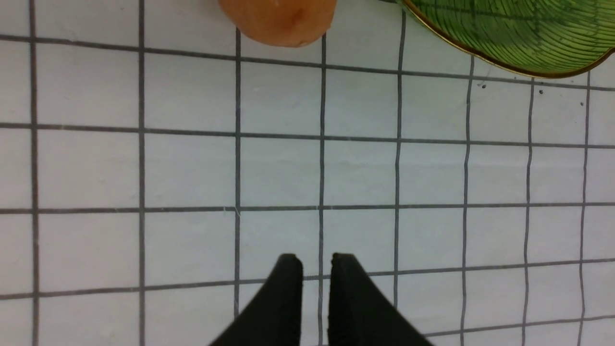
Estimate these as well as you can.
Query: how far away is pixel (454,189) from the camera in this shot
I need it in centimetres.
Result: 26.9cm
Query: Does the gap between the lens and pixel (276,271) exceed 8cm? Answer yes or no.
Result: Yes
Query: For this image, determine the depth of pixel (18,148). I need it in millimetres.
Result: 202mm
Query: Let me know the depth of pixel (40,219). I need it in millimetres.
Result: 207mm
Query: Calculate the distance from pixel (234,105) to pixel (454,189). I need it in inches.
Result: 5.6in
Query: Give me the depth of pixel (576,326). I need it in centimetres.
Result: 30.3cm
